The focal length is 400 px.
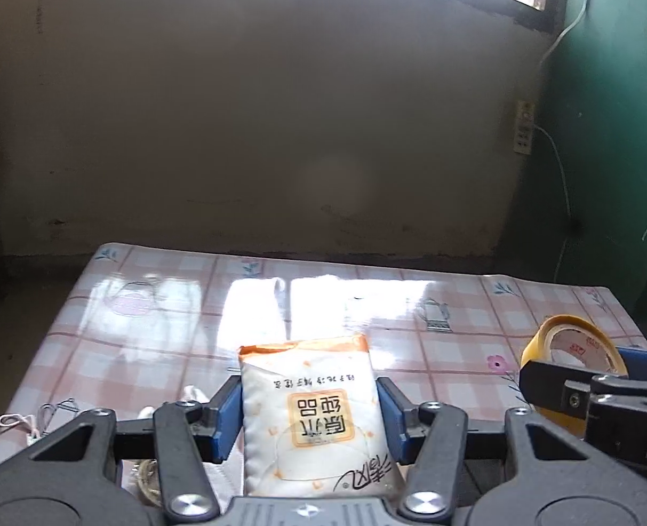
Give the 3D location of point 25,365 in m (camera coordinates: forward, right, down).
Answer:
(0.809, -0.787, 0.254)

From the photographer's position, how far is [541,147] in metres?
1.062

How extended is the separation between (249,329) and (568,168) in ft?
3.256

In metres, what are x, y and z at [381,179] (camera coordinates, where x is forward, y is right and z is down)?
(1.124, 0.167, -0.241)

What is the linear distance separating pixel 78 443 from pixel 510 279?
0.636 meters

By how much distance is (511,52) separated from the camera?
3.097 feet

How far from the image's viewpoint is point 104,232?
1.052m

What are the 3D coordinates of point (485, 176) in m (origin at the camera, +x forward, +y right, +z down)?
(1.156, 0.506, -0.276)

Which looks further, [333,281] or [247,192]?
[247,192]

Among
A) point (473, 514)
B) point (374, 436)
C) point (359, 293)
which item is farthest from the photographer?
point (359, 293)

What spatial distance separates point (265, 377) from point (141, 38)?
3.229 ft

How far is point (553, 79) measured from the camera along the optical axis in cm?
96.3

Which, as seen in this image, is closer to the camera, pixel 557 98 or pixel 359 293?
pixel 359 293

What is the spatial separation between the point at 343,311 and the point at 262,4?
0.779 m

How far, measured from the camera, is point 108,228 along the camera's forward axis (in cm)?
105.0

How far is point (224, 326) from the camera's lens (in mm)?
440

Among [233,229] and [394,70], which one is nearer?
[394,70]

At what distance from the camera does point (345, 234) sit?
121.2 cm

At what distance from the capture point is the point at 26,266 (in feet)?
3.375

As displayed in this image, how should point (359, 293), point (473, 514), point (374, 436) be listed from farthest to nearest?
point (359, 293) → point (374, 436) → point (473, 514)

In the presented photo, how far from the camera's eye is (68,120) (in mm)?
852

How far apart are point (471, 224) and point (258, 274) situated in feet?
3.099

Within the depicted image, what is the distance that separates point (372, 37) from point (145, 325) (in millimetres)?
868
